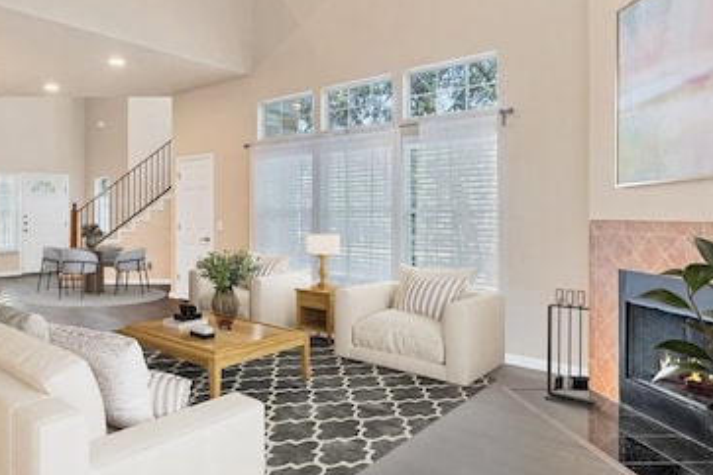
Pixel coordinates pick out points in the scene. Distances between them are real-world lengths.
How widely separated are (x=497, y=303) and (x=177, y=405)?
3067mm

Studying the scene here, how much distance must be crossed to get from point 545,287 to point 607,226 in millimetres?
900

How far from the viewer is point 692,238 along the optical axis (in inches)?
136

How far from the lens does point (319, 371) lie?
4267mm

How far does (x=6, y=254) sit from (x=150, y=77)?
567 cm

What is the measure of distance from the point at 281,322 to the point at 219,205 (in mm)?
2384

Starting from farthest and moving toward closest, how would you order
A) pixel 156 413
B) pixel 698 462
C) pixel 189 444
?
pixel 698 462, pixel 156 413, pixel 189 444

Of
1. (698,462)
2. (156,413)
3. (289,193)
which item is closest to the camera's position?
(156,413)

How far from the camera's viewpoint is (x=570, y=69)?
15.2 feet

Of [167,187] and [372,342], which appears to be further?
[167,187]

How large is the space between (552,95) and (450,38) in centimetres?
113

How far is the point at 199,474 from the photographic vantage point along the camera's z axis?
1.81 m

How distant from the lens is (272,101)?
654 cm

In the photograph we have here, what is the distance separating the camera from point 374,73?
571 centimetres

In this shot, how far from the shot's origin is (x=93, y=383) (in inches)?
64.2

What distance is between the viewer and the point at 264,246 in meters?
6.64

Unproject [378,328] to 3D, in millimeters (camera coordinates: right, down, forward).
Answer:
(130, 748, 4458)

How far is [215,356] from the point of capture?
10.7 ft

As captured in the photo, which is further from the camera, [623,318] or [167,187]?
[167,187]

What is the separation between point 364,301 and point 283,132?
278 cm

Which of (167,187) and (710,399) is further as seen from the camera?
(167,187)

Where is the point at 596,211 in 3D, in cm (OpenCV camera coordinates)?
(171, -21, 432)

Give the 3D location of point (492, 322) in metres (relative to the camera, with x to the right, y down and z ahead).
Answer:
(1.03, 0.68, 4.53)
